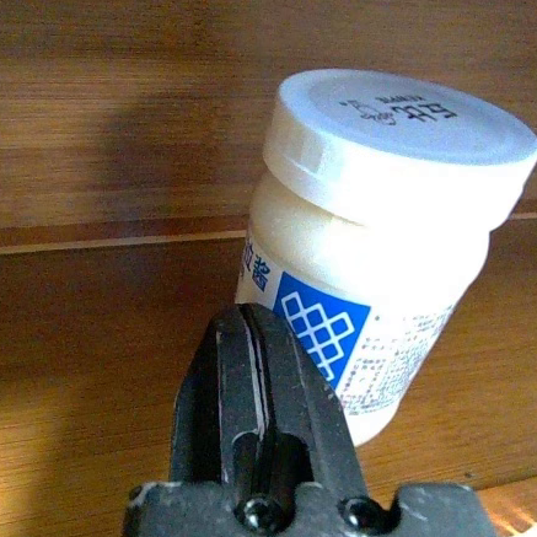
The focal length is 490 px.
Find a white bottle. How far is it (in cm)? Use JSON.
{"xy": [388, 184], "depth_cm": 8.7}
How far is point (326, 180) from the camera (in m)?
0.09
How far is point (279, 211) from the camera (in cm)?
10.6
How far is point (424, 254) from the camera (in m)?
0.10
